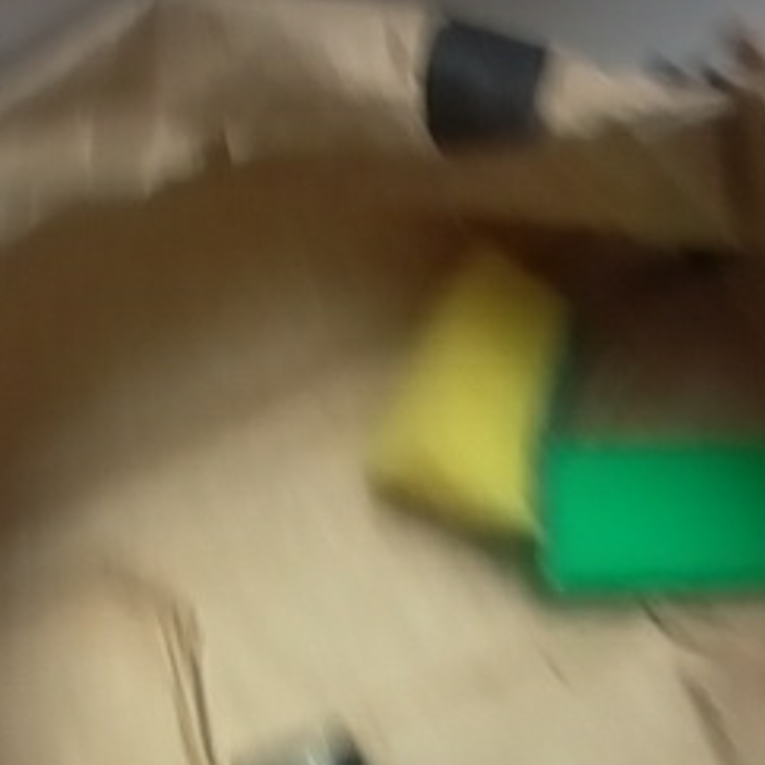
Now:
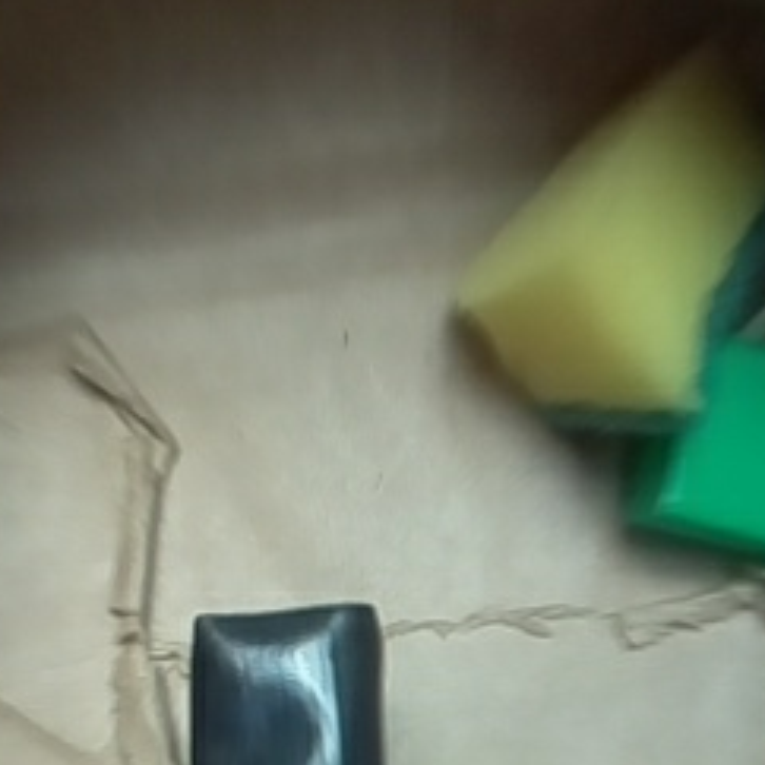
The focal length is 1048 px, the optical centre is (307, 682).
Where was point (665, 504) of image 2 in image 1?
[553, 572]
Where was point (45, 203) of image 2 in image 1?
[61, 476]
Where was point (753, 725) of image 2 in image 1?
[673, 712]
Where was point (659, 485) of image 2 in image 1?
[543, 565]
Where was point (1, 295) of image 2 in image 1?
[48, 548]
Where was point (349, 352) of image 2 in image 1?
[303, 518]
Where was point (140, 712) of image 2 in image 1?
out of view
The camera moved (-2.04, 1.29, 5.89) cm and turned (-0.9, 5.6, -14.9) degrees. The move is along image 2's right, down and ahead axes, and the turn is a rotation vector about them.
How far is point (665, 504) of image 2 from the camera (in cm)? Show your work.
Same point in image 1: (553, 572)
Lens distortion: small
Corrected for the turn = (553, 572) rotated by (0.9, -5.6, 14.9) degrees = (470, 610)
Parallax in x = 470 - 665 = -195 px
Pixels from centre = 470 - 307 = 163 px
Depth = (focal length · move right - pixels from centre · move ahead) / parallax = (1048 · (-2.04) - 163 · 5.89) / (-195) = (-2137.92 - 960.07) / (-195) = -3097.99 / (-195) = 15.9 cm
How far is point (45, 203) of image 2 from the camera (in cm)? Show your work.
Same point in image 1: (61, 476)
Lens distortion: too large to triangulate
Estimated depth ≈ 16.8 cm
